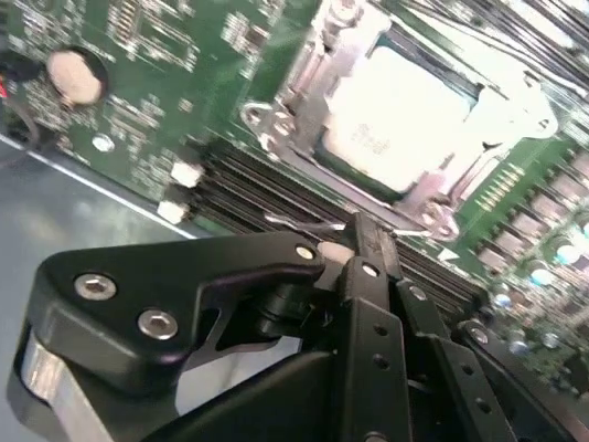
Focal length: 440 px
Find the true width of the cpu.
5 cm.

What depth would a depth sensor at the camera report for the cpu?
16 cm.

